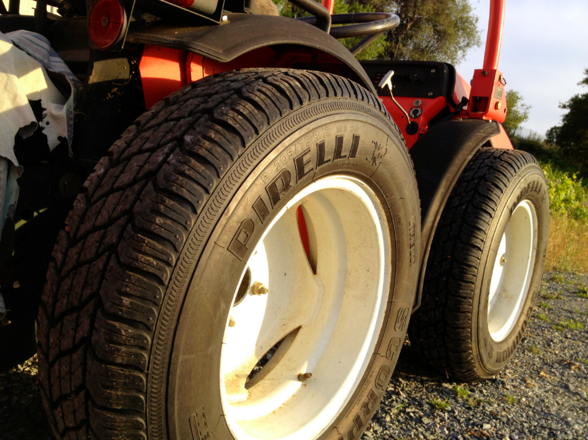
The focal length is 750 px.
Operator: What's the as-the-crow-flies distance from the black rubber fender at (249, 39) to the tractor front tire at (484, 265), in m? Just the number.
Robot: 0.87
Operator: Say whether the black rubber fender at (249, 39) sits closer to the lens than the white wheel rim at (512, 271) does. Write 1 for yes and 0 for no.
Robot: 1
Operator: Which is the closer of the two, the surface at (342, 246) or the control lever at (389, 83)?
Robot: surface at (342, 246)
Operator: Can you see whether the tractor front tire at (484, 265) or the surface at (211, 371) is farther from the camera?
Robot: tractor front tire at (484, 265)
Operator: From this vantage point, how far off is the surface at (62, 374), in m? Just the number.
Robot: 1.22
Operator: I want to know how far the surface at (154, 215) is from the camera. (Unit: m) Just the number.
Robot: 1.19
